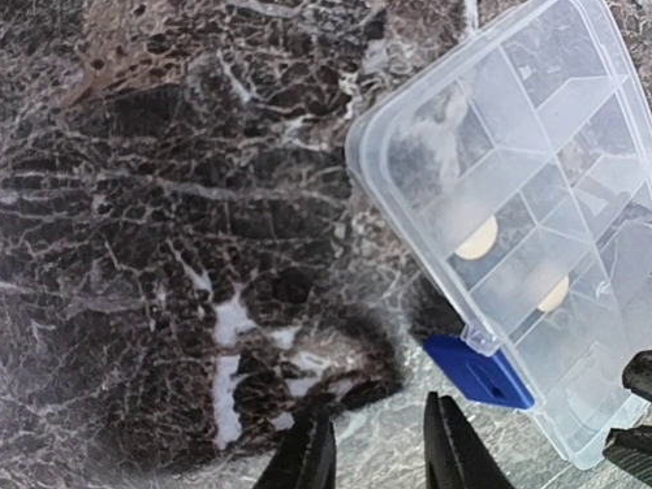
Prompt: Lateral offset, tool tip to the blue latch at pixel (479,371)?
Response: Close to 22 mm right.

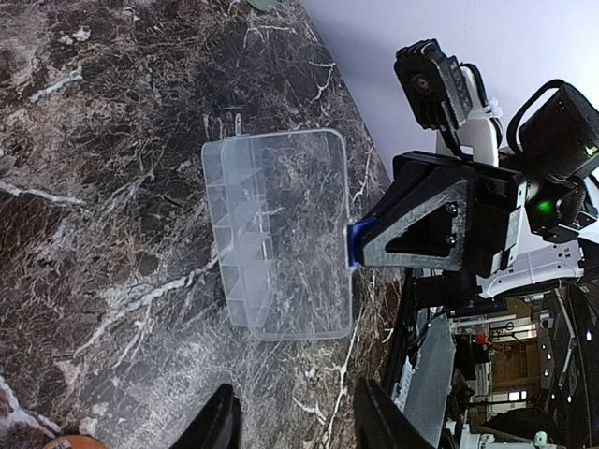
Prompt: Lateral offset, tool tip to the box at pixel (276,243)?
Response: Close to 11 mm left.

